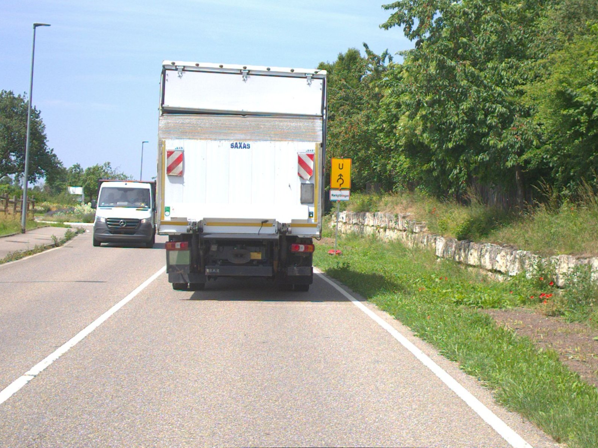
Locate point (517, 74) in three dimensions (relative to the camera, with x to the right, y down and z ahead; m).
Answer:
(4.66, -3.17, 27.24)

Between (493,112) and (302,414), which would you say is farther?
(493,112)

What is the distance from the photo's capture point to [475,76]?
29421 millimetres

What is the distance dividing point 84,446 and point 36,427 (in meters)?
0.74

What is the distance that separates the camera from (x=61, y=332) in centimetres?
1485

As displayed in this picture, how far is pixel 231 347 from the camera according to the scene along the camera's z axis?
44.7 ft

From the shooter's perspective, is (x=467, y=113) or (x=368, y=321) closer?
(x=368, y=321)

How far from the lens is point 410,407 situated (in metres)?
9.78

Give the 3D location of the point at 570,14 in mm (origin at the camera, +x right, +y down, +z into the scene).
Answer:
(5698, -4367, 26799)

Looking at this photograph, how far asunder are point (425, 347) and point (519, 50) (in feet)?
52.9

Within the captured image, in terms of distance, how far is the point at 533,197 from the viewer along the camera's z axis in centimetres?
2945

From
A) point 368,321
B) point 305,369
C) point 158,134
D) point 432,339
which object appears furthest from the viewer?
point 158,134

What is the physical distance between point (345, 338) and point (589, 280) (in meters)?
5.44

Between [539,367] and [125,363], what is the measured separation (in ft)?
12.8

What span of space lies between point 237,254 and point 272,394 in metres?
9.20

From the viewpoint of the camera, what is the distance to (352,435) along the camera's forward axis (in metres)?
8.54

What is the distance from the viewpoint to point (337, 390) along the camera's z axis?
34.8 feet

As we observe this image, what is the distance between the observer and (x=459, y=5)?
2880cm

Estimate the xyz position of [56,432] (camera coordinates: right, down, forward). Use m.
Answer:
(-1.61, 1.38, 8.52)

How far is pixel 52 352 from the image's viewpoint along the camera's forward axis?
12.8 meters

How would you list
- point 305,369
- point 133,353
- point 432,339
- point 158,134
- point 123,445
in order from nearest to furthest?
point 123,445, point 305,369, point 133,353, point 432,339, point 158,134

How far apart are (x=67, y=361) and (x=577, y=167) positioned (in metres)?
16.0

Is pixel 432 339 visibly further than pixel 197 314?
No
